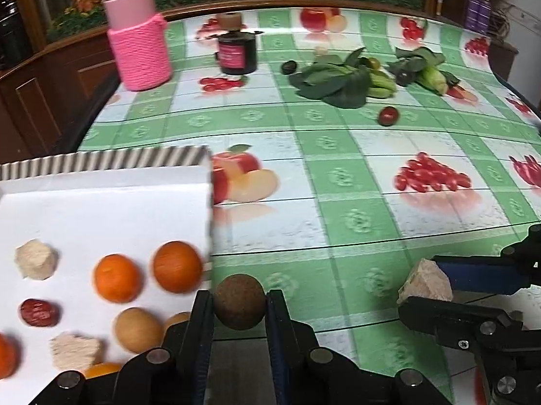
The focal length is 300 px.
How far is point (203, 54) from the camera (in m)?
0.466
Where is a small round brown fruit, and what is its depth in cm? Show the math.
Pixel: (240, 298)
Edge pixels: (239, 273), (239, 330)
Apparent size = 330 - 273 = 57 px
Actual size ≈ 2.2 cm
Distance from the camera = focal length · actual size / apparent size = 300 · 2.2 / 57 = 11.6 cm
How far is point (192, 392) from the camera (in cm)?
7.1
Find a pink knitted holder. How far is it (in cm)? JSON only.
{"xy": [140, 54], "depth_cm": 34.1}
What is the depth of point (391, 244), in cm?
19.6
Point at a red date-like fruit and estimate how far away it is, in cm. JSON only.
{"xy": [40, 314], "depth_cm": 15.3}
